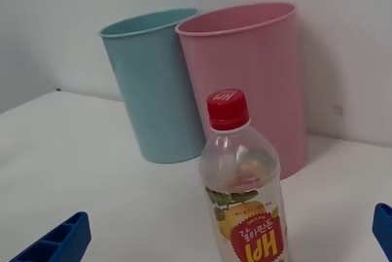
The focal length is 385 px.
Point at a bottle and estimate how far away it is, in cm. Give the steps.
Location: (247, 206)
Edges: (210, 208), (281, 194)
Apparent span = sqrt((281 - 210)**2 + (208 - 194)**2) = 72 px
True span ~ 6.0 cm
Depth = focal length * true span / apparent span = 385 * 6.0 / 72 = 32.1 cm
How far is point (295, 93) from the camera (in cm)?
51.0
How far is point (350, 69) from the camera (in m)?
0.55
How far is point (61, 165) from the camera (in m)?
0.70
